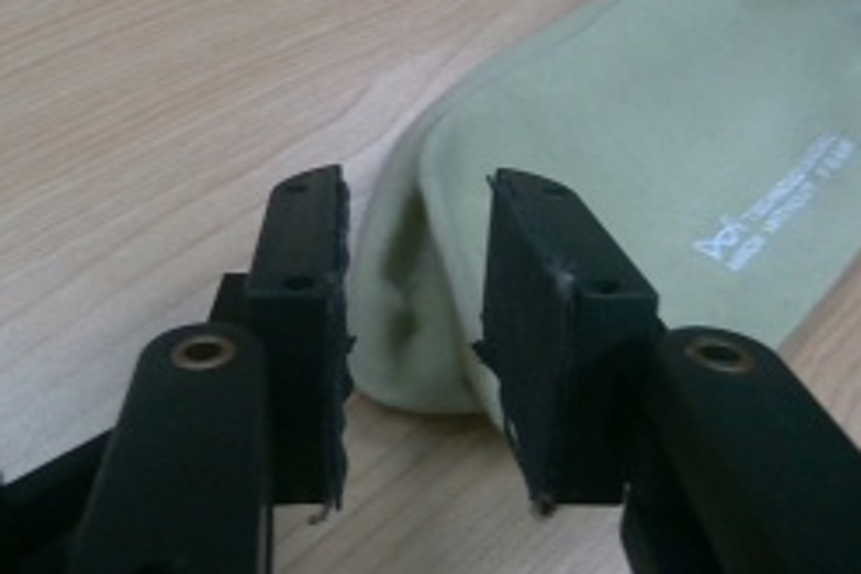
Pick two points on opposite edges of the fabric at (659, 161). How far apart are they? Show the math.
True size ≈ 8.5 cm
Edge pixels: (546, 28), (796, 321)
Apparent size = √((796 − 546)² + (321 − 28)²) = 385 px
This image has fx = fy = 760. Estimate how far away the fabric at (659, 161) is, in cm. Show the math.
Distance = focal length × true size ÷ apparent size = 760 × 8.5 ÷ 385 = 16.8 cm
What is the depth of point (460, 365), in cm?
13.0
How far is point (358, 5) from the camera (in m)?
0.192
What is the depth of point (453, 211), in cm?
15.1
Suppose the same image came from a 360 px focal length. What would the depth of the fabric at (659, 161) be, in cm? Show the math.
Distance = focal length × true size ÷ apparent size = 360 × 8.5 ÷ 385 = 7.9 cm
